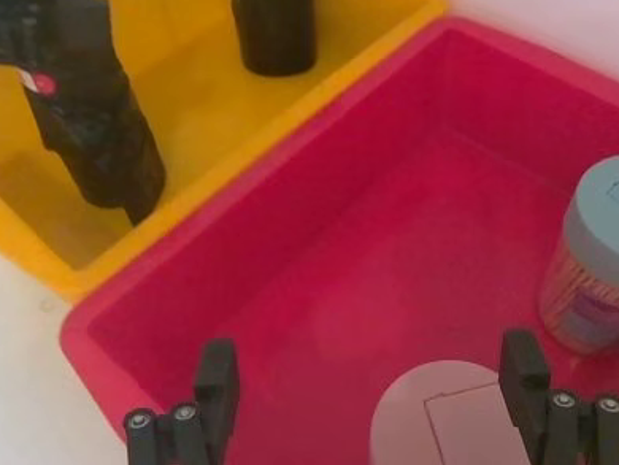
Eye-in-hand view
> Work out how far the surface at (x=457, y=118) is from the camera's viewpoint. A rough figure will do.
13 in
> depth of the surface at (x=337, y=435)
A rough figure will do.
10 in
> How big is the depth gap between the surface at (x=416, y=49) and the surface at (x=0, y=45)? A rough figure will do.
3 in
